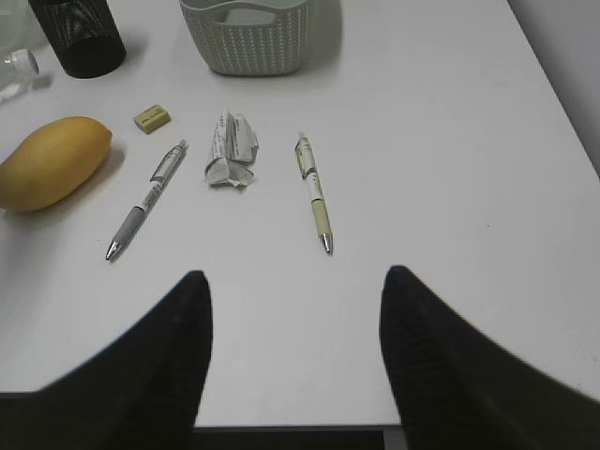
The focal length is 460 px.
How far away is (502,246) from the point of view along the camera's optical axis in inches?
15.35

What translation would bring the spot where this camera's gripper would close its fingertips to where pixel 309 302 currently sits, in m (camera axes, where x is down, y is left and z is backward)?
(0.050, -0.008, -0.244)

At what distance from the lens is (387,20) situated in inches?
23.63

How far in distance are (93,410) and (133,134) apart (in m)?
0.46

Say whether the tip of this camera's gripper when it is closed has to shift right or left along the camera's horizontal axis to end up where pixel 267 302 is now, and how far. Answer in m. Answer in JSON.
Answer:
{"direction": "left", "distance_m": 0.026}

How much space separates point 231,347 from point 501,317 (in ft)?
0.68

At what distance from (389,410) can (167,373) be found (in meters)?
0.27

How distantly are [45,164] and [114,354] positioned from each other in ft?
1.26

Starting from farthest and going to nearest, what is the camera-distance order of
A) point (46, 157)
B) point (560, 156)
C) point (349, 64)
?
point (349, 64), point (560, 156), point (46, 157)

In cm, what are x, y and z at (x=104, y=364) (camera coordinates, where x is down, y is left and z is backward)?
(2.6, 3.3, -7.7)

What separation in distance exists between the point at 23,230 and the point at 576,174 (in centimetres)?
51.1

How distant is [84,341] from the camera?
0.35m

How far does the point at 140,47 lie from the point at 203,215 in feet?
0.95

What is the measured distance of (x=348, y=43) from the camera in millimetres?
573

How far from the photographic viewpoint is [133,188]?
0.45 metres

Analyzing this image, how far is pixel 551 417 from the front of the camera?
0.06 m

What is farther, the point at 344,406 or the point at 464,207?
the point at 464,207

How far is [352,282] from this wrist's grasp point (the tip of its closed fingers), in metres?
0.26

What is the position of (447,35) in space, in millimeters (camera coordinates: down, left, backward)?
(-214, -181, -575)

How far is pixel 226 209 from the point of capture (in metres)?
0.42

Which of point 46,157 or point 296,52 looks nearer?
point 46,157

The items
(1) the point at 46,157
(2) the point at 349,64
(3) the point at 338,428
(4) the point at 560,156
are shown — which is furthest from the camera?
(2) the point at 349,64

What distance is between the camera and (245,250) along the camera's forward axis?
0.40m

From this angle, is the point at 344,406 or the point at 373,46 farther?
the point at 373,46

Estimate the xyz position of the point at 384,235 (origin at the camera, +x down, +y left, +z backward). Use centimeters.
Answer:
(2.5, -7.2, -40.1)

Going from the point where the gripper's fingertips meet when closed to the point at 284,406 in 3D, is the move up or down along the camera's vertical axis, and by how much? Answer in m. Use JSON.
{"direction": "down", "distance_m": 0.112}

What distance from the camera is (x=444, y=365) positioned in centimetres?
7.7
